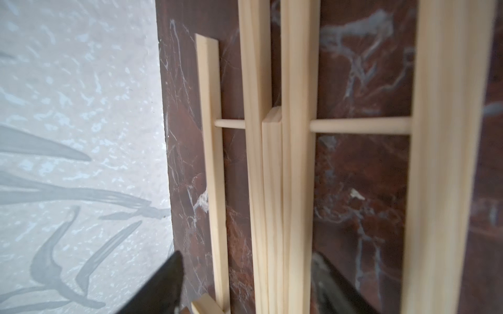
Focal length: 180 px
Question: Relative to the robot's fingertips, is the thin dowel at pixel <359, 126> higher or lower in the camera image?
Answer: Higher.

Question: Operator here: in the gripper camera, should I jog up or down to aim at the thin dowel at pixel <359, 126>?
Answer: Up.

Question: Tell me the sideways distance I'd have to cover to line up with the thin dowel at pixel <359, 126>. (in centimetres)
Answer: Right: 5.1 centimetres.

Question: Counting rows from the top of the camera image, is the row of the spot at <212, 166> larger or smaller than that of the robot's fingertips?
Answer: Smaller.

